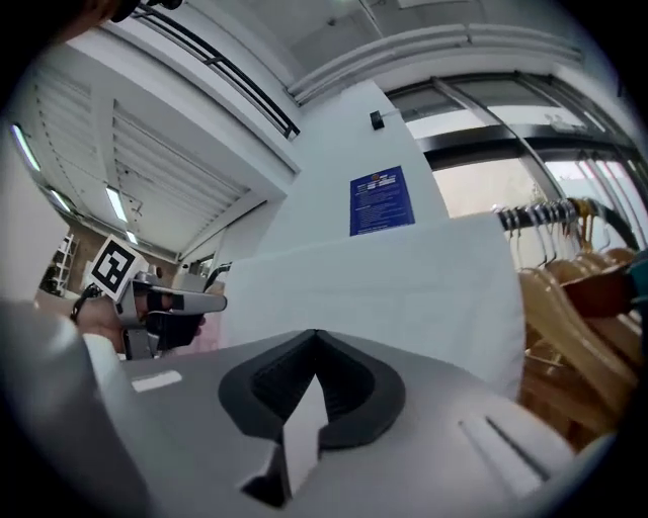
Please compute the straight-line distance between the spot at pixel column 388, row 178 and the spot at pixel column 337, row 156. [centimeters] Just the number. 53.8
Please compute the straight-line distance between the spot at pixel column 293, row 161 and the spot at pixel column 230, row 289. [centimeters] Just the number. 127.0
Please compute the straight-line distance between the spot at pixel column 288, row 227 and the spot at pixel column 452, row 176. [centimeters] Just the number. 129.6
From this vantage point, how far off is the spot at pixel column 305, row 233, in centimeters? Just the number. 93.0
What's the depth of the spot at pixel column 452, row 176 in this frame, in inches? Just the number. 34.2
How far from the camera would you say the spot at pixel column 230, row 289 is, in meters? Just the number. 0.347
